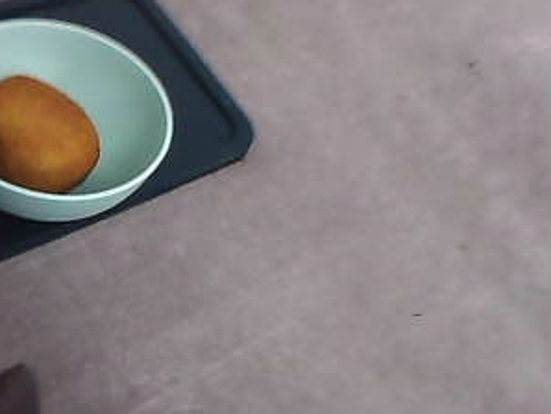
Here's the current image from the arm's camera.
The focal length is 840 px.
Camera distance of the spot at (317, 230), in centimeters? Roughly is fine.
54cm.
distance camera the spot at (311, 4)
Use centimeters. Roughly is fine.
66cm.
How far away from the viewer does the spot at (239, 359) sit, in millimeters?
469mm.
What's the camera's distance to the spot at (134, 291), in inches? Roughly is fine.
19in.
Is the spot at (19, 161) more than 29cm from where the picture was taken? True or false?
True.
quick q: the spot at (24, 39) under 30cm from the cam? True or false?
False.
